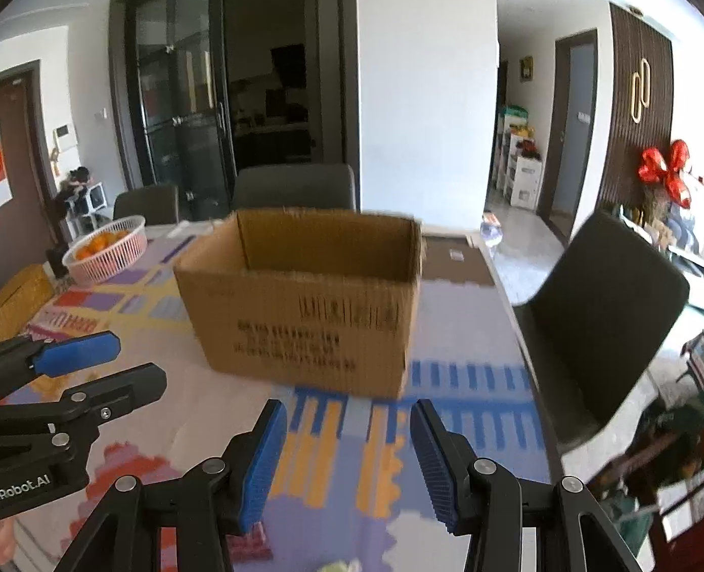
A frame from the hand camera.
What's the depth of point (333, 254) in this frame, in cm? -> I'd estimate 38.2 cm.
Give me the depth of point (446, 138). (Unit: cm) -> I'd estimate 121.7 cm.
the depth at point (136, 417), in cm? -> Depth: 28.1 cm.
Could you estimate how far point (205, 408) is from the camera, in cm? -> The camera is 30.0 cm from point (205, 408).
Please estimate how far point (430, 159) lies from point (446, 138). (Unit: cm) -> 12.5 cm or so.
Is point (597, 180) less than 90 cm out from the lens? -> No
